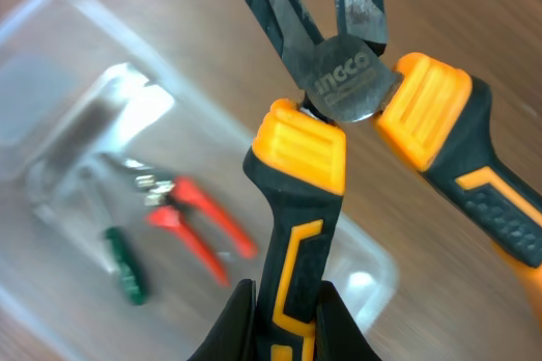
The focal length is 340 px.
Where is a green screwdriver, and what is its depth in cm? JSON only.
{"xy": [132, 283], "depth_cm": 29.9}
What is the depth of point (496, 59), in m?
0.343
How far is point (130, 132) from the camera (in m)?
0.322
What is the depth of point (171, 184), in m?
0.316
